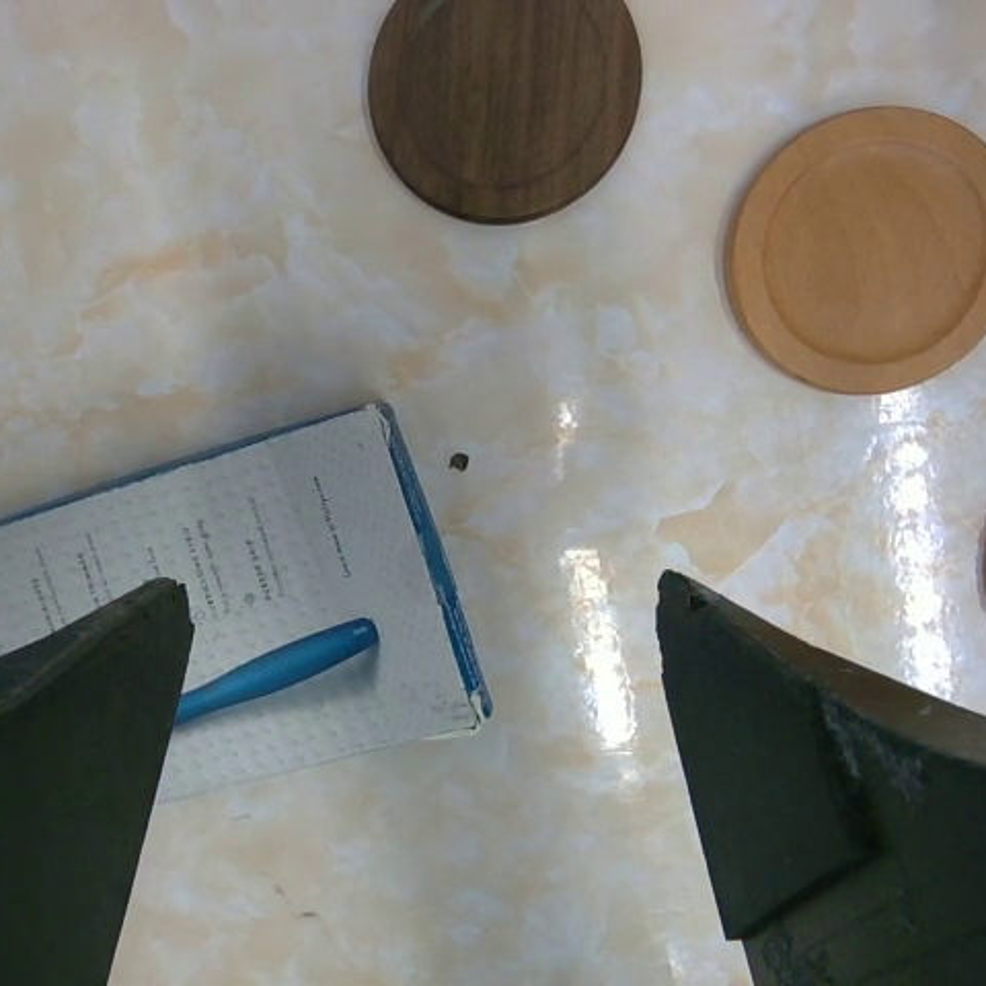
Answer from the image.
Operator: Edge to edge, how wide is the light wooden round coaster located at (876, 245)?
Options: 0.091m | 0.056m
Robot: 0.091m
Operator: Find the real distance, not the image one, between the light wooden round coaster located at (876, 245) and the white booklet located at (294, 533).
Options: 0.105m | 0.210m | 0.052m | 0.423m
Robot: 0.210m
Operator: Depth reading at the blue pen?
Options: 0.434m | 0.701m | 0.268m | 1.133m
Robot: 0.268m
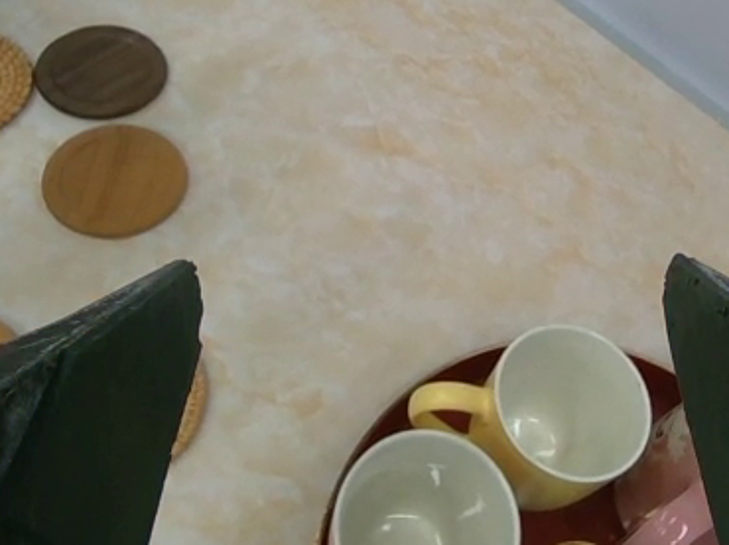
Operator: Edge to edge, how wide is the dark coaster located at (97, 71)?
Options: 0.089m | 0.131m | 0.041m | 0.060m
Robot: 0.089m
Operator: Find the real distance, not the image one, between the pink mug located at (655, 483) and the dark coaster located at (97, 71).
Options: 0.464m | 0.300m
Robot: 0.464m
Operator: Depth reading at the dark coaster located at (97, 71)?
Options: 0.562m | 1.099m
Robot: 0.562m
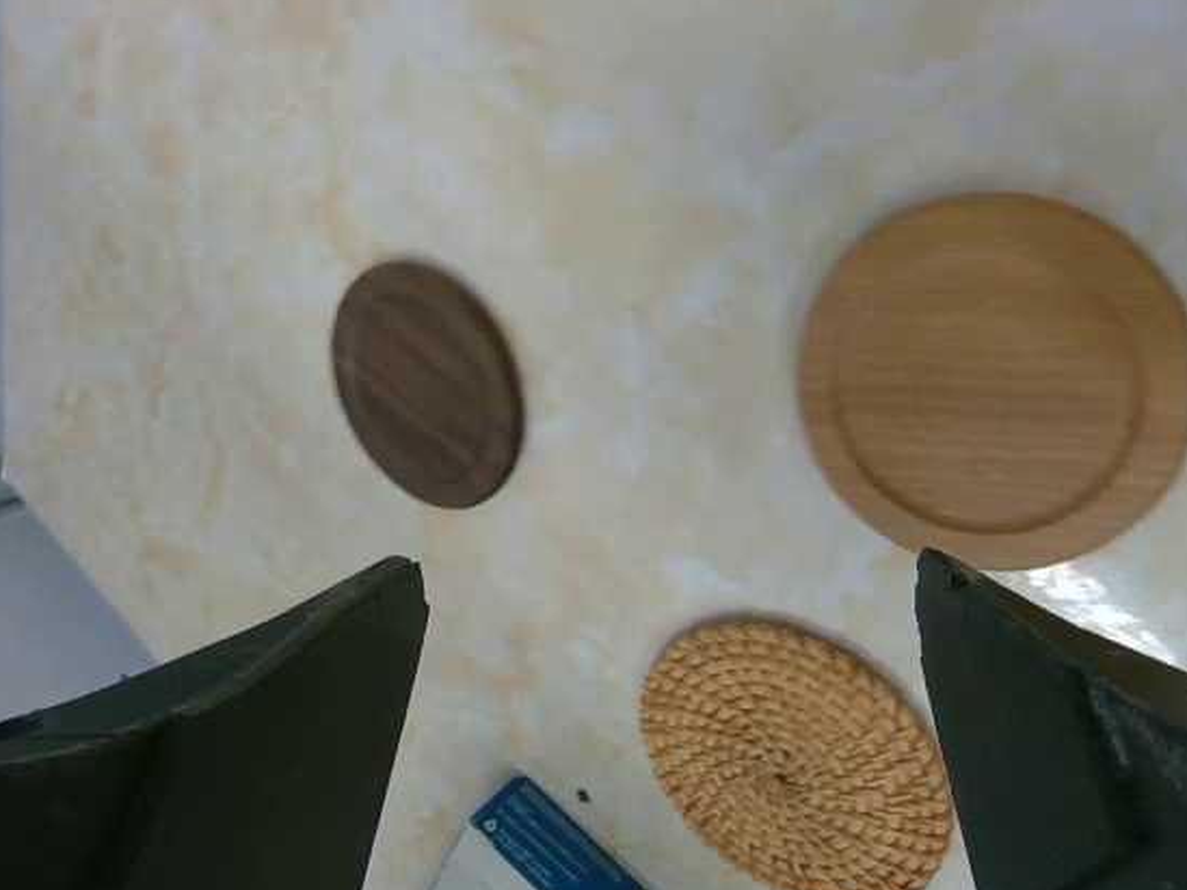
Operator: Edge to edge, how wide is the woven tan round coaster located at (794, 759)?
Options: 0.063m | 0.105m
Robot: 0.105m
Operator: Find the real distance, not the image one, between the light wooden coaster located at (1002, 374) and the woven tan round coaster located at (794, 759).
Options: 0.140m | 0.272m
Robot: 0.140m
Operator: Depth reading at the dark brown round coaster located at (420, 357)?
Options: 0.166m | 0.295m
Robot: 0.295m
